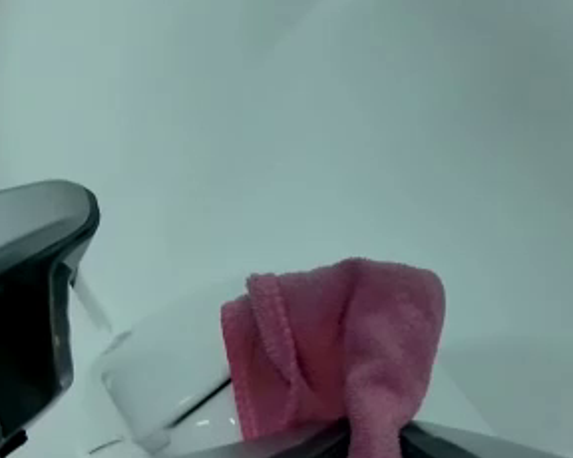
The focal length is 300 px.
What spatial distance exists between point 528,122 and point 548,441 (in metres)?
0.46

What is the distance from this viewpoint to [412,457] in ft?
0.23

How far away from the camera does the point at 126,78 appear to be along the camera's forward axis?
50.1 cm

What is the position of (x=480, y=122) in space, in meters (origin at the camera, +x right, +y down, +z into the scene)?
(0.179, -0.110, 0.245)

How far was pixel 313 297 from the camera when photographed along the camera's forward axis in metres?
0.11

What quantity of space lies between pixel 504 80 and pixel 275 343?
0.30 meters

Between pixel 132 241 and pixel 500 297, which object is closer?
pixel 500 297

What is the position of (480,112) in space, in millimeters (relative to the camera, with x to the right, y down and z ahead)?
(177, -119, 243)

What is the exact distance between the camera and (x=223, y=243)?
1.558ft

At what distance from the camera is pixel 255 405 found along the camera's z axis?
3.93 inches

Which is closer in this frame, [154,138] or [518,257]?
[518,257]

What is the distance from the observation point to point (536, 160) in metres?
0.22

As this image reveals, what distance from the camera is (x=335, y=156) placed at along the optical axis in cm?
33.9

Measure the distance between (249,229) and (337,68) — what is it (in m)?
0.24

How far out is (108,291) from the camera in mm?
772

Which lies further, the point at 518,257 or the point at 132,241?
the point at 132,241

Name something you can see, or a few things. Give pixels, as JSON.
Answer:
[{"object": "pink cloth", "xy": [343, 407]}]

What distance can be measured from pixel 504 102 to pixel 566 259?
17.6 centimetres
